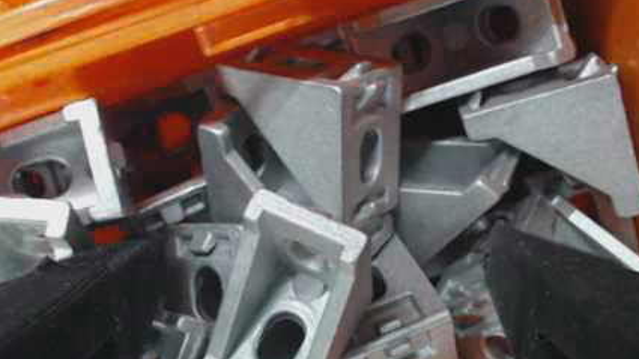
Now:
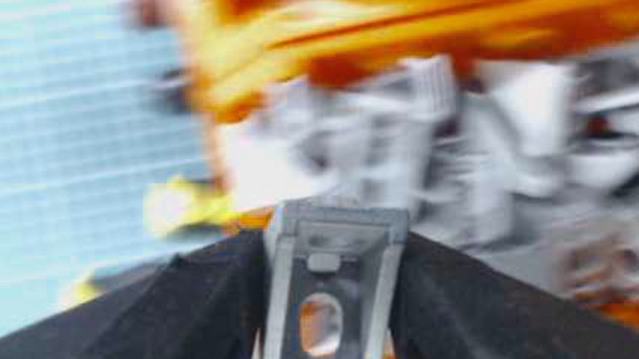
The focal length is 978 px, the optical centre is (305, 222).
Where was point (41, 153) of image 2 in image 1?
out of view
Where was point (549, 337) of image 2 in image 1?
on the gripper
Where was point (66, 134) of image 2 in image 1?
out of view
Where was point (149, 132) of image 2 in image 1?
out of view
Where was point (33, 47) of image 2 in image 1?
out of view
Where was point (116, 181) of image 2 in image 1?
out of view
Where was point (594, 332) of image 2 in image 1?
on the gripper
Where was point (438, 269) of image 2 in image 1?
on the gripper
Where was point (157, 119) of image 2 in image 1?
out of view
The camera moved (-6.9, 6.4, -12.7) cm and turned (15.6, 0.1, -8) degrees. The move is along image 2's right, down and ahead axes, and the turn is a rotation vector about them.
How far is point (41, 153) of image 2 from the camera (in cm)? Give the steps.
Same point in image 1: out of view, so can't triangulate
Depth ≈ 54.3 cm
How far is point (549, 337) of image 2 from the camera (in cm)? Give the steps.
Same point in image 1: it moves with the camera, so can't triangulate
Depth ≈ 9.1 cm
